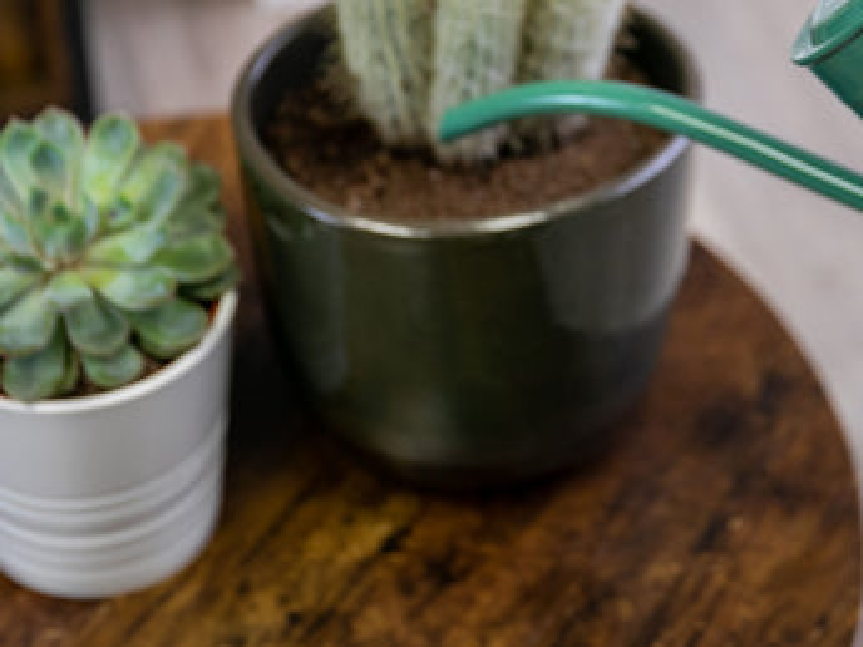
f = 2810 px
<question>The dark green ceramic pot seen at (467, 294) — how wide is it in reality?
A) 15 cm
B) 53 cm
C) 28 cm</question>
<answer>A</answer>
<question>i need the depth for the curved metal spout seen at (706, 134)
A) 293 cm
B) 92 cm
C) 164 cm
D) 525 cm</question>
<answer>B</answer>
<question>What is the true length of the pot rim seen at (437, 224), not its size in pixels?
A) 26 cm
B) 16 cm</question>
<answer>B</answer>
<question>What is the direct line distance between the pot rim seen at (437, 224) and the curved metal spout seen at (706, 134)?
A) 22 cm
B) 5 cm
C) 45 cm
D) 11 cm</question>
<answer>D</answer>
